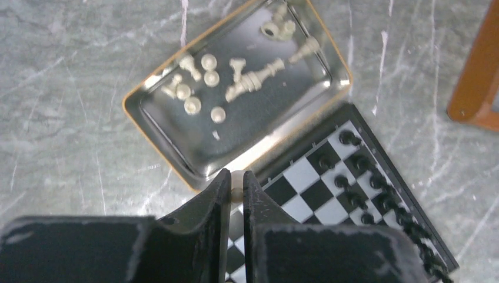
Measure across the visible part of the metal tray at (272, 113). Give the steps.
Actual size ≈ 19.3 cm
Opposite edges: (164, 156), (324, 24)
Size in pixels = √((324 - 164)² + (156 - 24)²) = 207 px
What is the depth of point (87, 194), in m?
0.29
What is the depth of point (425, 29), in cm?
28.5
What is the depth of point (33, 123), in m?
0.27
